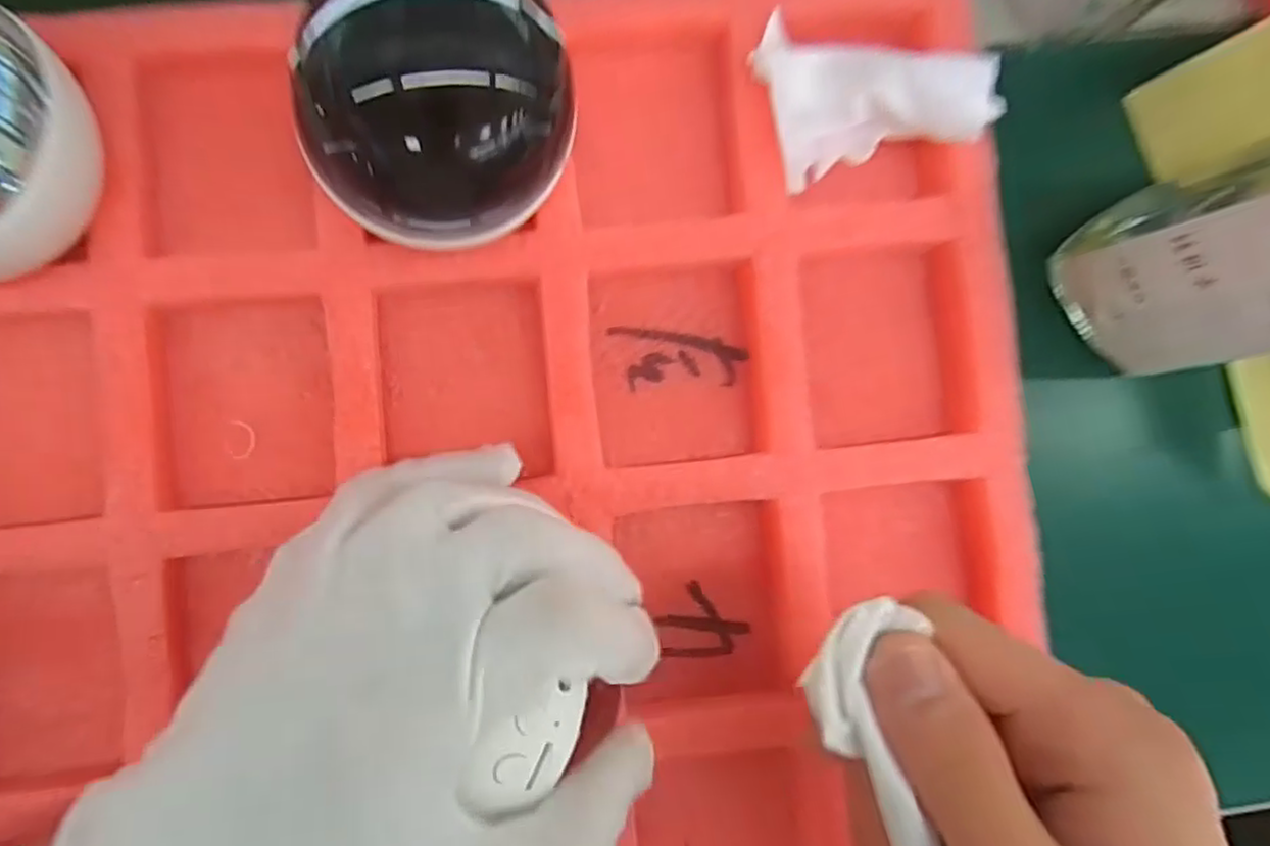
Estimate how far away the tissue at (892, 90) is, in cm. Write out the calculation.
Endpoints: (751, 67), (999, 67)
True size ~ 8.3 cm
Apparent size = 999 - 751 = 248 px
Focal length ~ 690 px
Distance from the camera = focal length * true size / apparent size = 690 * 8.3 / 248 = 23.1 cm
